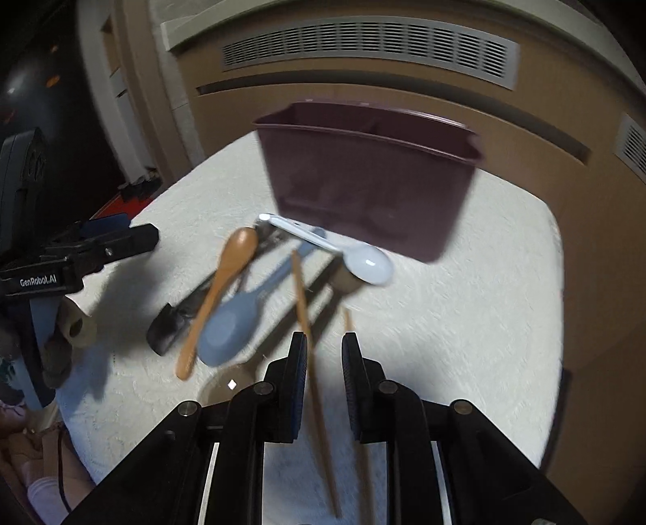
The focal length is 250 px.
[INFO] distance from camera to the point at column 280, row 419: 6.6 cm
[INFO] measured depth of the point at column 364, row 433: 6.2 cm
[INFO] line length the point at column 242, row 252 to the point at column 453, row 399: 19.7 cm
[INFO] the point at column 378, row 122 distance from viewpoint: 20.5 cm
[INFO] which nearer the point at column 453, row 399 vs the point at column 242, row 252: The point at column 453, row 399
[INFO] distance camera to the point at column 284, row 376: 8.4 cm
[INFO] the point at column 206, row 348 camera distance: 15.1 cm
